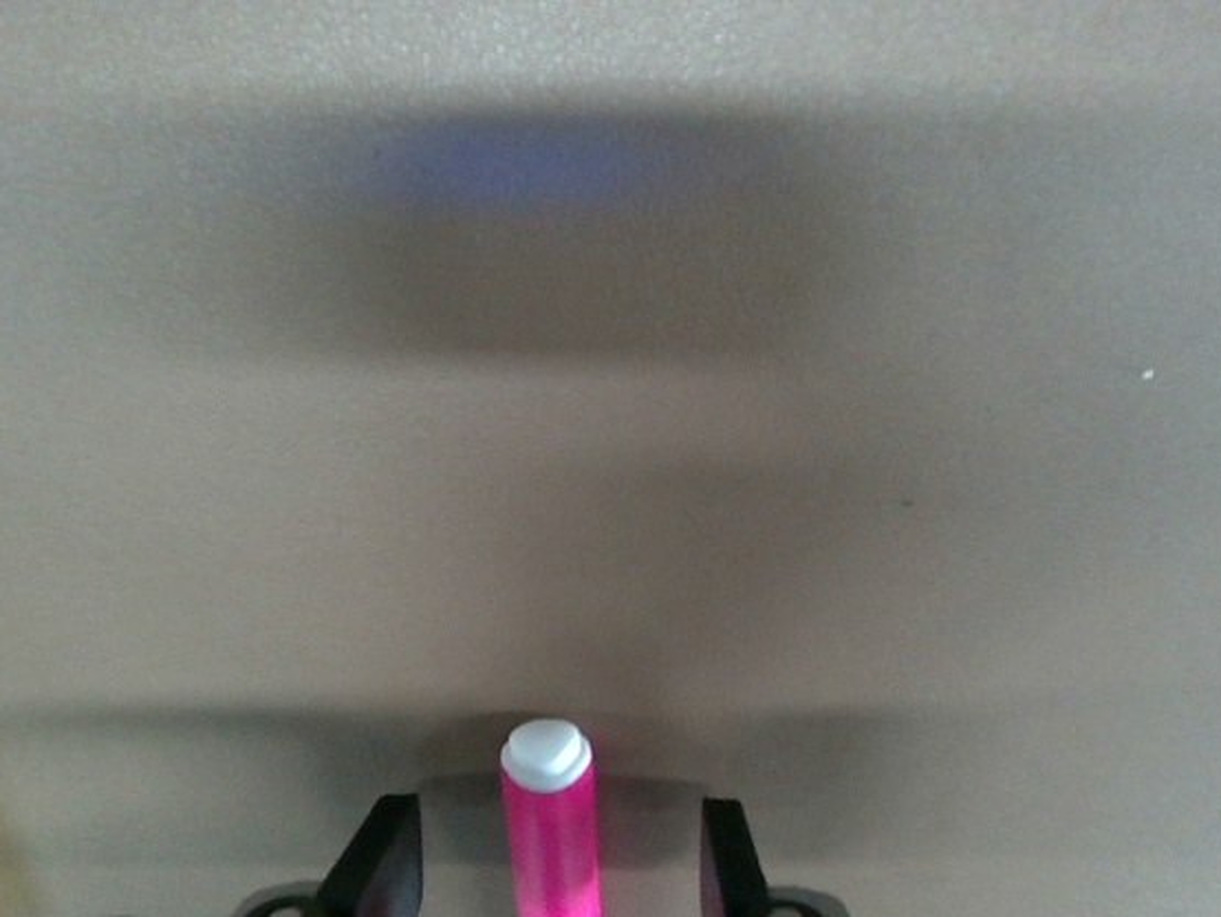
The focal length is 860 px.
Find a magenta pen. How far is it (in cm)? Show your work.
Location: (554, 885)
Endpoints: (516, 892), (600, 887)
Span in the image = √((600 − 516)² + (892 − 887)²) = 84 px
Real span ≈ 1.5 cm
Distance from the camera = focal length × real span ÷ span in the image = 860 × 1.5 ÷ 84 = 15.4 cm
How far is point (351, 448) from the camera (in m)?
0.128
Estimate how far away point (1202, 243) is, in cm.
11.8
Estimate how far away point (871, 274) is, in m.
0.119
